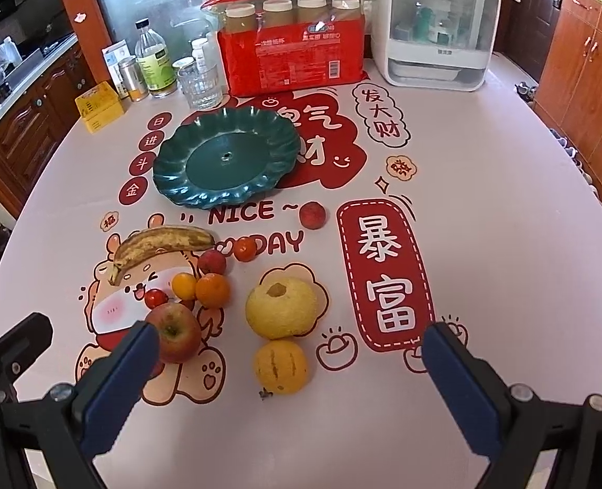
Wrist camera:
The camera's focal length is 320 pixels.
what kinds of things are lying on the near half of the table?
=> a banana, an apple and other assorted fruit
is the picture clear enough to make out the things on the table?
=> yes, it's bright and the things on the table are easy to make out.
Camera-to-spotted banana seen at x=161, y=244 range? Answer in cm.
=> 38.5cm
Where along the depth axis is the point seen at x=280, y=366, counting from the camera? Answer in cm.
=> 27.5cm
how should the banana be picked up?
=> gently, around the middle
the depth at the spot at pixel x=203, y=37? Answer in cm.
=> 63.0cm
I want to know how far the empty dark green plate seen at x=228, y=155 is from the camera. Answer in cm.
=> 49.8cm
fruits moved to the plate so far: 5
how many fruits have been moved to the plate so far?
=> 5 fruits
